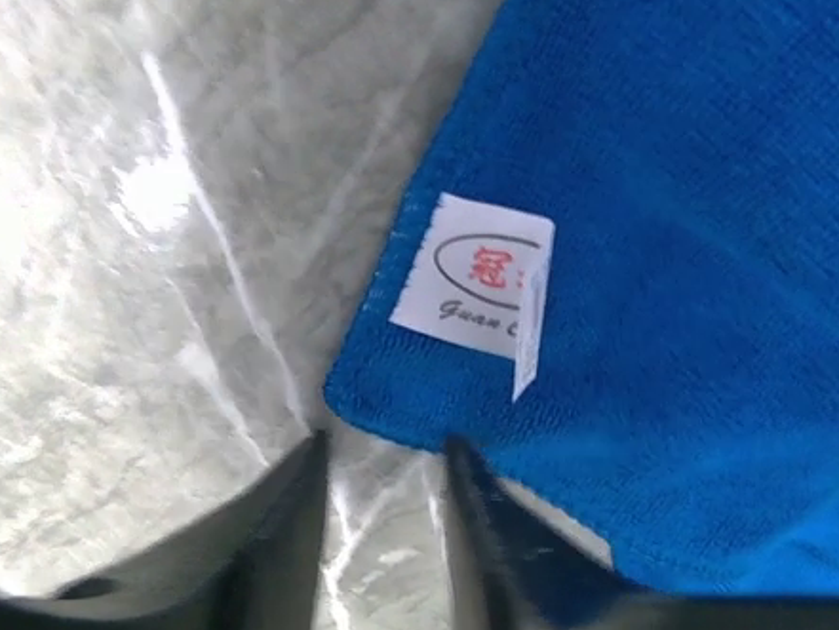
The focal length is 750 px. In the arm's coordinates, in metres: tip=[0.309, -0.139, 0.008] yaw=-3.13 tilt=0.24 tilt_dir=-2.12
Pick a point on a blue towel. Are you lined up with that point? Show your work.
Blue towel: pixel (756, 103)
Spot straight below the gripper: (384, 445)
Offset right in the image ≈ 0.049 m
Offset up in the image ≈ 0.073 m
Image right, in the arm's axes = (cos(yaw), sin(yaw)) = (cos(-3.13), sin(-3.13)) = (-1.000, -0.012)
Image up, in the arm's axes = (-sin(yaw), cos(yaw)) = (0.012, -1.000)
Move = offset right * image right + offset up * image up = 0.049 * (-1.000, -0.012) + 0.073 * (0.012, -1.000) = (-0.048, -0.074) m
New position = tip + move = (0.309, -0.139) + (-0.048, -0.074) = (0.261, -0.213) m
Length of the move = sqrt((-0.048)^2 + (-0.074)^2) = 0.088 m
Lined up (within 0.02 m)? 0.088 >= 0.02, so no
